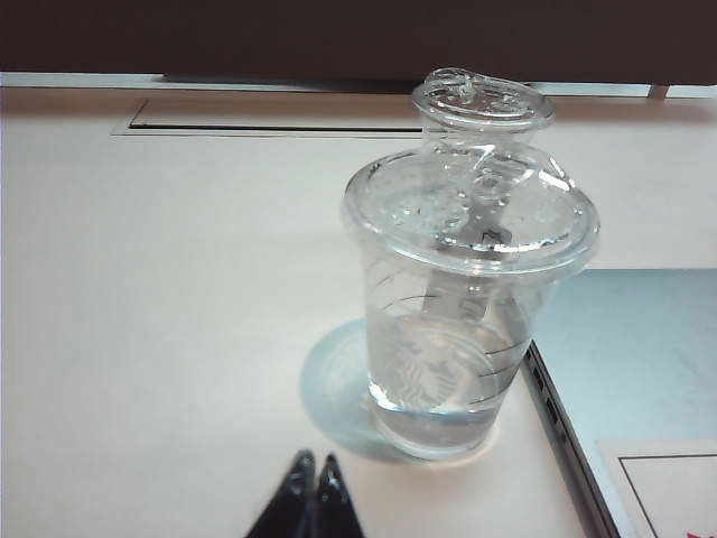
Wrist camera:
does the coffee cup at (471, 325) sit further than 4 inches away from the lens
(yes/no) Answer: Yes.
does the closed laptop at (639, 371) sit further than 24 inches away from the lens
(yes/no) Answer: No.
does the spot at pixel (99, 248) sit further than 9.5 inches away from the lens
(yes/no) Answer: Yes.
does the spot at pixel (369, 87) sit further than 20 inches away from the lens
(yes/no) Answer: Yes.
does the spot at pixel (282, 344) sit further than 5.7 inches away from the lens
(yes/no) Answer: Yes.
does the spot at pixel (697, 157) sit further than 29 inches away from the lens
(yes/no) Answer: No.
